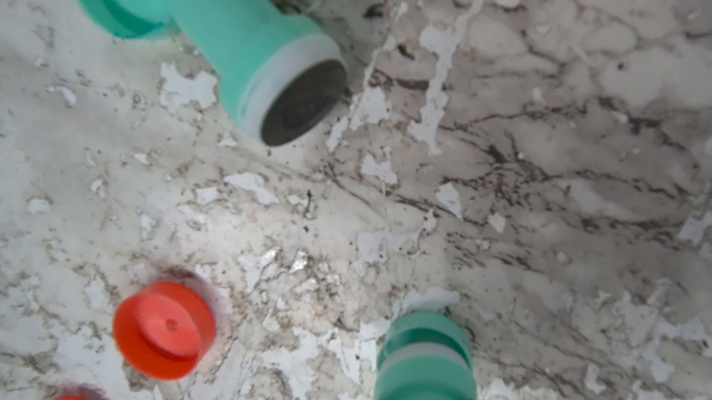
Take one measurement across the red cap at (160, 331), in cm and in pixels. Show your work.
Actual span: about 2.9 cm
Edges: (134, 367), (191, 291)
Apparent span = sqrt((191 - 134)^2 + (367 - 291)^2) = 95 px
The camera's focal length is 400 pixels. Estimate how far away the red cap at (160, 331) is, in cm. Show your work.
Distance = focal length * actual span / apparent span = 400 * 2.9 / 95 = 12.2 cm
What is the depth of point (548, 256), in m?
0.108
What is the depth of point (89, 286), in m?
0.121
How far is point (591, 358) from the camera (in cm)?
11.5
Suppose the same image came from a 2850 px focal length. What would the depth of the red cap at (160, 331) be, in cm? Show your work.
Distance = focal length * actual span / apparent span = 2850 * 2.9 / 95 = 87.0 cm
